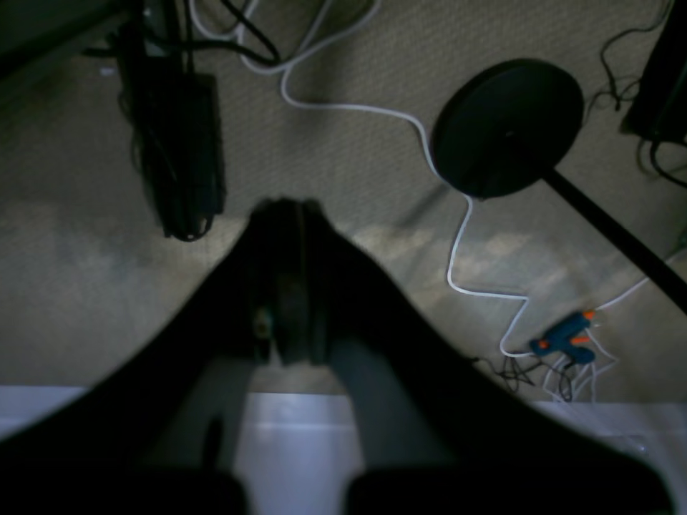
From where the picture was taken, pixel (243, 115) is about 56.8 cm away.
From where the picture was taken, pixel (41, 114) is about 52.8 cm away.
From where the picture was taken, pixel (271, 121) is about 58.1 cm away.
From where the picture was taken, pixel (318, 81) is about 55.3 cm away.
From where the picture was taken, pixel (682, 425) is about 150.5 cm away.
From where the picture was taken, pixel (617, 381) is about 130.9 cm away.
